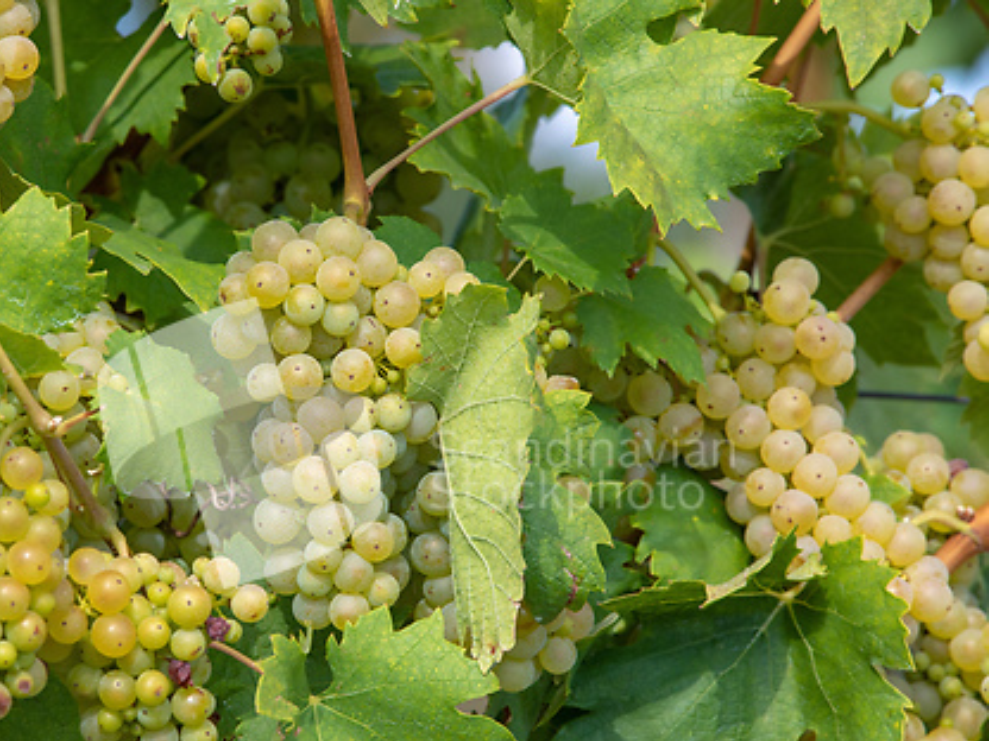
approx. length of the bunch of green grapes at pixel (341, 414) ... 13.7 cm
max dimension of the green grape leaf at pixel (479, 461) ... 13.2 cm
real distance the grape stem at pixel (34, 412) to the green grape leaf at pixel (479, 461) ... 15.3 cm
